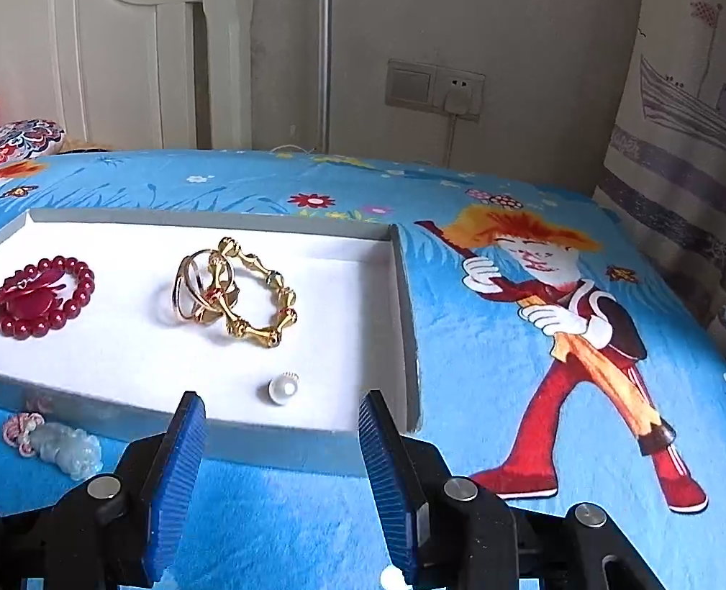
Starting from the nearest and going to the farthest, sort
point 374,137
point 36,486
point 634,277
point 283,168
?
point 36,486 → point 634,277 → point 283,168 → point 374,137

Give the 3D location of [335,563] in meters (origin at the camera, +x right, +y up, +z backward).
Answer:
(-0.006, -0.097, -0.140)

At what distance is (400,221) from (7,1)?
4.019ft

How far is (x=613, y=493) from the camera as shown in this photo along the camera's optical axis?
0.566 feet

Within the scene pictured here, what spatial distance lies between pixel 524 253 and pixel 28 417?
358 mm

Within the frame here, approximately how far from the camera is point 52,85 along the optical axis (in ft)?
2.679

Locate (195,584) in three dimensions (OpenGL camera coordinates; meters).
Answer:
(-0.054, -0.103, -0.124)

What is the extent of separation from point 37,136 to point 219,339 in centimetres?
74.3

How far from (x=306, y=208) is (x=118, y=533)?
0.343 meters

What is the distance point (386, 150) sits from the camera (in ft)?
2.675

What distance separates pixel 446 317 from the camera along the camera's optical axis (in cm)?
27.1

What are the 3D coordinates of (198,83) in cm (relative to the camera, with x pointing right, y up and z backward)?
(-31.8, 43.4, -78.2)

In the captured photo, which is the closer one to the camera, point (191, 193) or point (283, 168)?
point (191, 193)

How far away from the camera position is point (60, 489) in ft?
0.459

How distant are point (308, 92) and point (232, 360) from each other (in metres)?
0.707

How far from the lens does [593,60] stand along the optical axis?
2.073ft

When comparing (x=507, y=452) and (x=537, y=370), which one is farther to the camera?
(x=537, y=370)

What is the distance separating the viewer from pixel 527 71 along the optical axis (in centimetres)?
67.8

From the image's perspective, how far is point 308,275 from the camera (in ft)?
0.933

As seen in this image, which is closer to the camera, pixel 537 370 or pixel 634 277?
pixel 537 370

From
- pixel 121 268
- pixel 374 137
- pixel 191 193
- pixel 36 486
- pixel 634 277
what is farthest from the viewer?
pixel 374 137

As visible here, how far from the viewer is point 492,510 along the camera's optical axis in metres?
0.073

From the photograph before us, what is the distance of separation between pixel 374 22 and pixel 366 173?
419 mm
